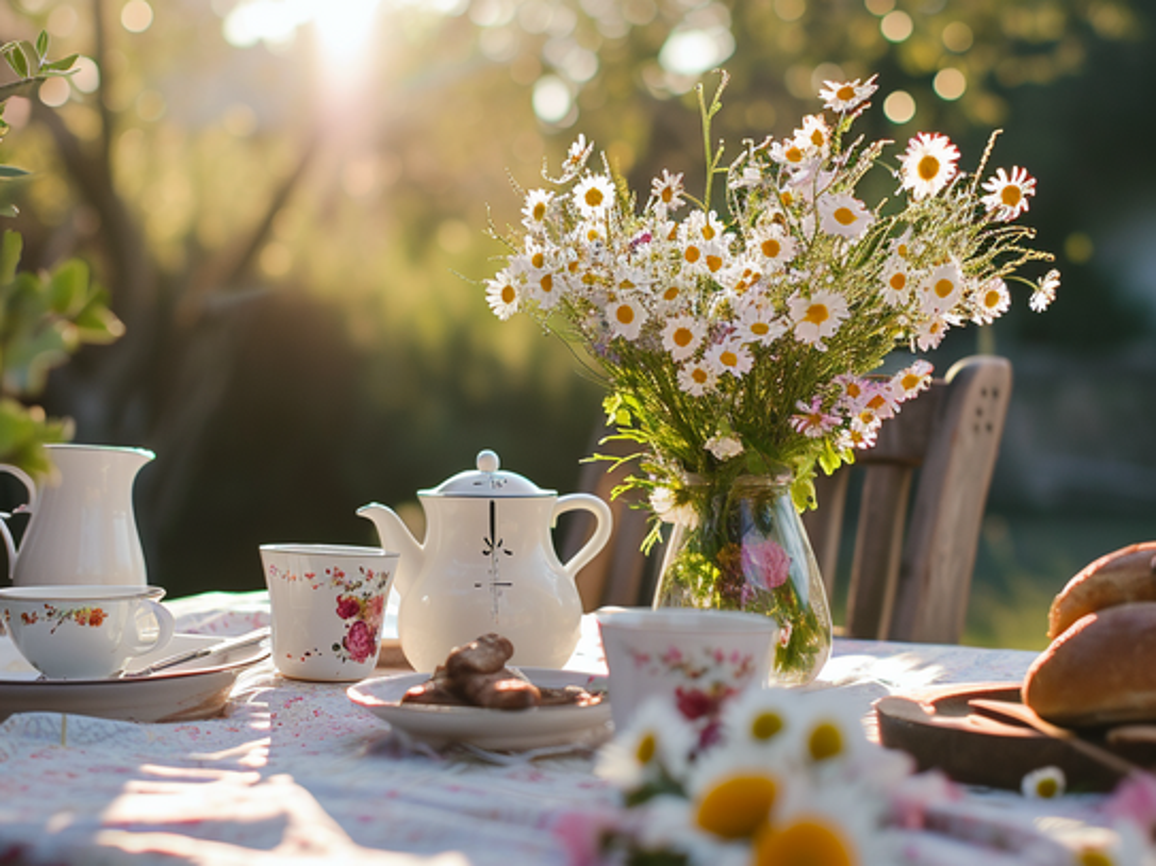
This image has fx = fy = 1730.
Q1. how far is the wooden plate located at <984, 739> from the white teapot located at <488, 567> in real life
[inches] Return JSON.
A1. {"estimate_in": 15.4}

Q2. The white porcelain cup located at <684, 658> or the white plate located at <490, 720> bigger? Return JSON.
A2. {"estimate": "white plate"}

Q3. Would you mind estimating how wide the flower arrangement in foreground located at <763, 322> is (inches)? Return JSON.
A3. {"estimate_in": 12.7}

Q4. Any idea how wide the white teapot is (inches)? Return JSON.
A4. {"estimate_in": 5.5}

Q5. Before I do anything, I need to know how wide the glass vase is. [inches] Return JSON.
A5. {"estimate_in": 4.2}

Q6. I need to know which is nearer the camera, the wooden plate located at <984, 739> or the flower arrangement in foreground located at <763, 322>. Return JSON.
A6. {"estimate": "wooden plate"}

Q7. Which is at less depth: the white porcelain cup located at <684, 658> or the white teapot? Return JSON.
A7. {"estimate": "white porcelain cup"}

